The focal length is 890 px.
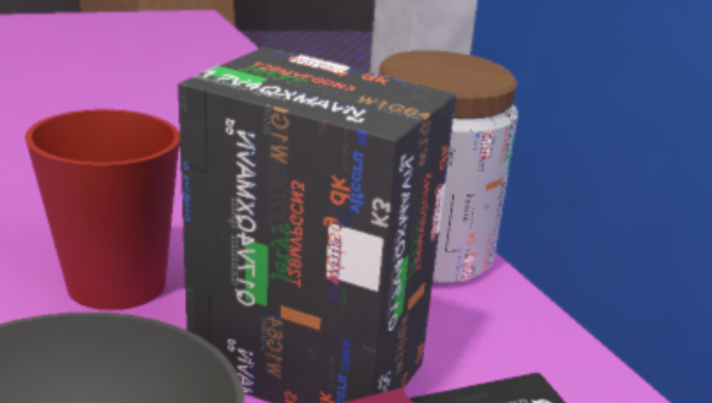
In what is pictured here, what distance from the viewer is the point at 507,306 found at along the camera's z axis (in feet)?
1.740

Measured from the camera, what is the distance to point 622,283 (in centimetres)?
100.8

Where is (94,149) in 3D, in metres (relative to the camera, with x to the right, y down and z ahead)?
(-0.143, -0.028, 0.520)

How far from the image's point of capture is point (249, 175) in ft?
1.277

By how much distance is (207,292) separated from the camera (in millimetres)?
426

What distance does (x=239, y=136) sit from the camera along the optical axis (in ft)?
1.260

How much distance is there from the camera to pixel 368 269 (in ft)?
1.247

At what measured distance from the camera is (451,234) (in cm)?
52.5

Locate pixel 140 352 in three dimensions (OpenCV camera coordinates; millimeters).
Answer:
(-98, 70, 419)

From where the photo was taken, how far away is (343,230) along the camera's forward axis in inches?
14.89

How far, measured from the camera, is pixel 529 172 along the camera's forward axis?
115.1 centimetres

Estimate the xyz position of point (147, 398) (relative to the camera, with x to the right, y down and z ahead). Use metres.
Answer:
(-0.094, 0.090, 0.413)
